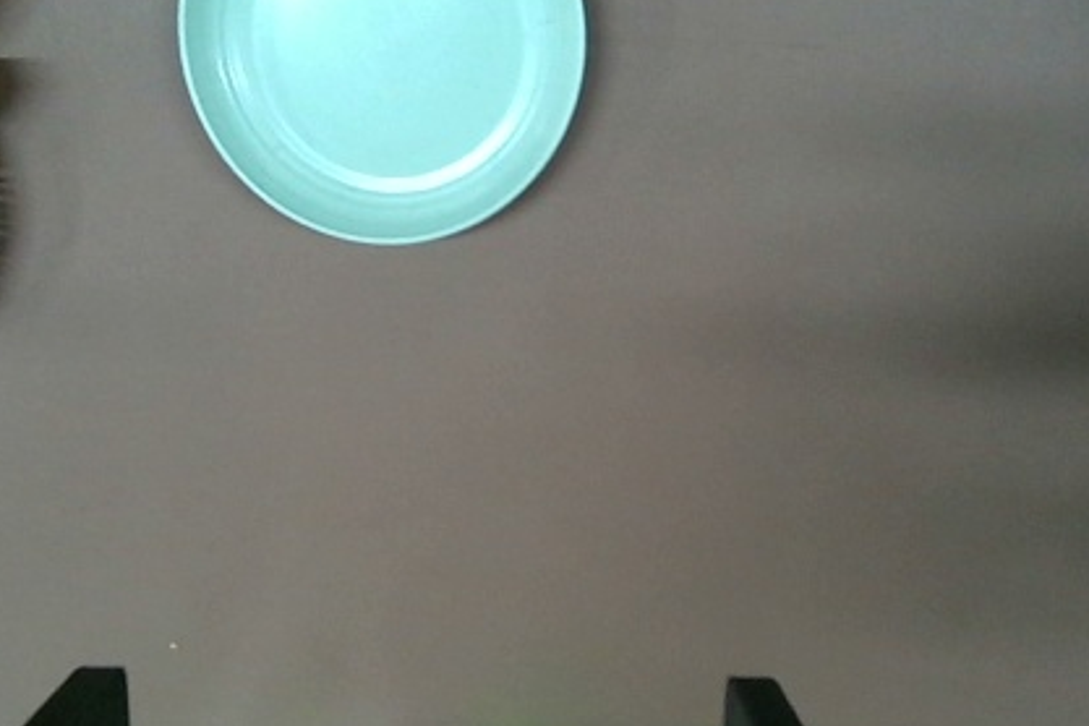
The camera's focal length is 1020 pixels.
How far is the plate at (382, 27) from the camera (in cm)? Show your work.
Actual size ≈ 19.8 cm
Edge pixels: (178, 31), (586, 31)
Size in the image = 586 − 178 = 408 px
Depth = focal length × actual size / size in the image = 1020 × 19.8 / 408 = 49.5 cm
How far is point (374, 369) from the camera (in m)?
0.57
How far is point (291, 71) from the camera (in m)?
0.52
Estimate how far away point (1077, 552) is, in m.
0.57
